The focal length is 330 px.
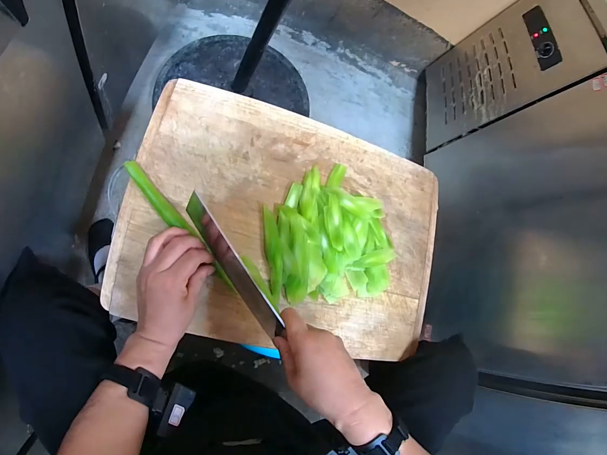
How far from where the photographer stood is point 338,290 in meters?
0.44

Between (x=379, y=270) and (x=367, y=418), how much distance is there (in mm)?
250

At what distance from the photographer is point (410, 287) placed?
0.53 meters

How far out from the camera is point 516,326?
0.51 metres

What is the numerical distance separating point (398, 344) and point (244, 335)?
25.6 cm

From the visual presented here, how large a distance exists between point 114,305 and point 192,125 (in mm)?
259

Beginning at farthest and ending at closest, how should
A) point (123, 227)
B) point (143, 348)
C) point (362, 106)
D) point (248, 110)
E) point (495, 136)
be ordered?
point (362, 106), point (495, 136), point (248, 110), point (123, 227), point (143, 348)

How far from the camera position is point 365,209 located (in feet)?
1.56

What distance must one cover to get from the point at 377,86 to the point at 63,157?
102.0 centimetres

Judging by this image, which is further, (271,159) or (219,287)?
(271,159)

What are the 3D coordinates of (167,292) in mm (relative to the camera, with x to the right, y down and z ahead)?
(-140, 66, 319)

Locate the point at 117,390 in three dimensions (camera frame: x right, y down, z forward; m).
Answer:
(-0.186, 0.162, 0.266)

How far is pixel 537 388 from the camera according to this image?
41.9cm

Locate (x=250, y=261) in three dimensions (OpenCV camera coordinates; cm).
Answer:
(-7.0, 4.4, 43.4)

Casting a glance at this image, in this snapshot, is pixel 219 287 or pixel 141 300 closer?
pixel 141 300

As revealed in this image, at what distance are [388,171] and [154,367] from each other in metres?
0.45

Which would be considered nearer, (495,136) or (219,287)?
(219,287)

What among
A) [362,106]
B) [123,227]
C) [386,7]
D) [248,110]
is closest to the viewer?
[123,227]

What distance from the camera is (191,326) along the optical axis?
1.290 feet

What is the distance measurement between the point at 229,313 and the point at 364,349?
8.42 inches

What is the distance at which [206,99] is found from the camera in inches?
17.09

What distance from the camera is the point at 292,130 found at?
47.9 cm

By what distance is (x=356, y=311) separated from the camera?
1.585ft
